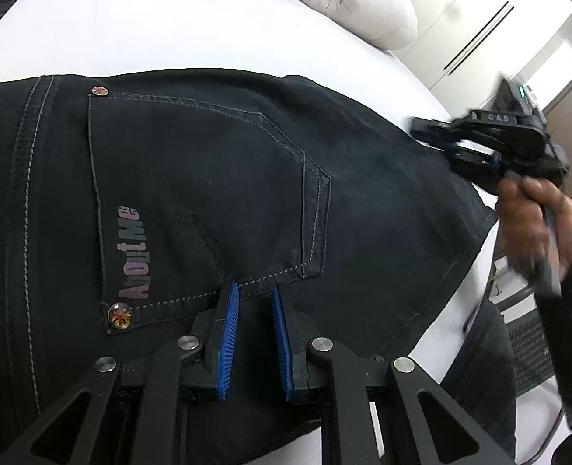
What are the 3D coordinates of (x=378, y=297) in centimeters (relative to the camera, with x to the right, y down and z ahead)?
(6.0, 4.2, 16.5)

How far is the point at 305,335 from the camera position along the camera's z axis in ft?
0.296

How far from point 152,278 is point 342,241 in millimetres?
114

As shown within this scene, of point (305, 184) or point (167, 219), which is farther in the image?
point (305, 184)

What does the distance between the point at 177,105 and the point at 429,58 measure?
109.64 inches

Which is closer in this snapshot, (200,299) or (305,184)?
(200,299)

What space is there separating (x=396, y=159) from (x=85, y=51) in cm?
32.9

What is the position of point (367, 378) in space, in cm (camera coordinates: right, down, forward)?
(2.6, 4.4, 7.2)

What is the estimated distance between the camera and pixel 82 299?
8.3 cm

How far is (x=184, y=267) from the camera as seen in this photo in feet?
0.370

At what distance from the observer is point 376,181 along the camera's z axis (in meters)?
0.208

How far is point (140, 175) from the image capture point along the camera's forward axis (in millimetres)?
115

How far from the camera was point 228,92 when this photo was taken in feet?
0.562

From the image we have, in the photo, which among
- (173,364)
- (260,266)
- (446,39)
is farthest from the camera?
(446,39)

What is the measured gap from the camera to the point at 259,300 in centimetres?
12.6

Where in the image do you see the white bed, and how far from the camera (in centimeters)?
(157,20), 25.3 centimeters

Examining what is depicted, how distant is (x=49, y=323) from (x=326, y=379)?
0.341 ft

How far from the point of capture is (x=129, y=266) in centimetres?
9.8
